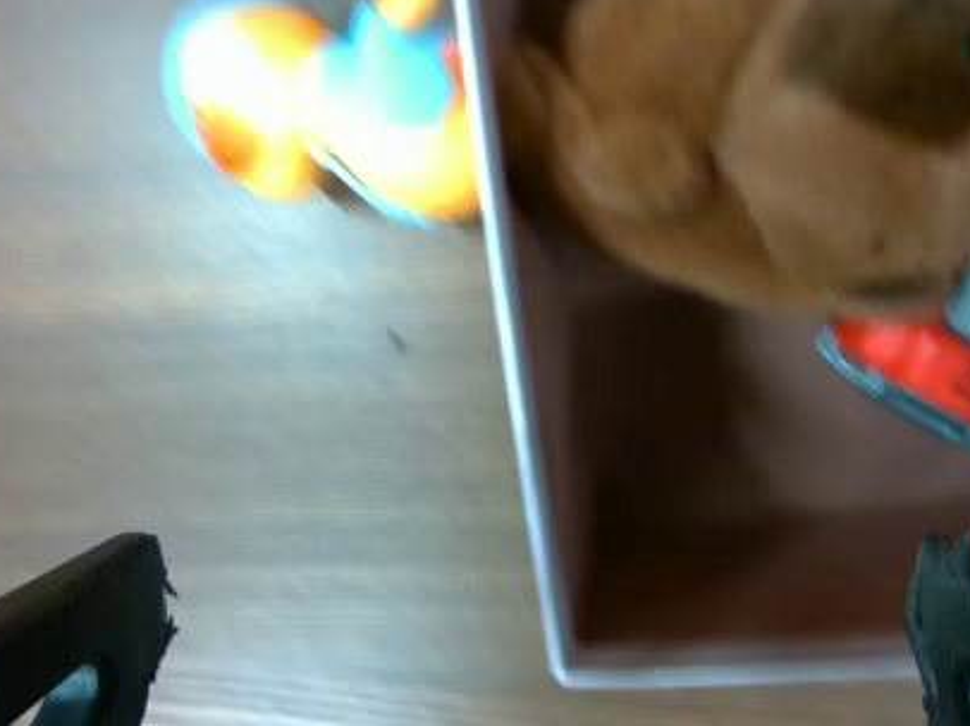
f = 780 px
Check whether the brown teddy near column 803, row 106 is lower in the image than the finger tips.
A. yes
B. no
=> B
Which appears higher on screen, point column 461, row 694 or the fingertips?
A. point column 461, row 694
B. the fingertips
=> B
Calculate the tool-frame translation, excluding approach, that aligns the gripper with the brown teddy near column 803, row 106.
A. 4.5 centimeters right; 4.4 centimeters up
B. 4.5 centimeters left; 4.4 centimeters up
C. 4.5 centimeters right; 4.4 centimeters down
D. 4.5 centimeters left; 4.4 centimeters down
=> A
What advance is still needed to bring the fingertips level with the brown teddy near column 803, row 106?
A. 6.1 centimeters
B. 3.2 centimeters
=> A
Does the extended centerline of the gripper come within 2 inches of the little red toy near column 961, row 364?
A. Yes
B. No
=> B
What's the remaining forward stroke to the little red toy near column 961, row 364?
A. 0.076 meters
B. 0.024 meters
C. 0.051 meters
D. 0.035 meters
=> A
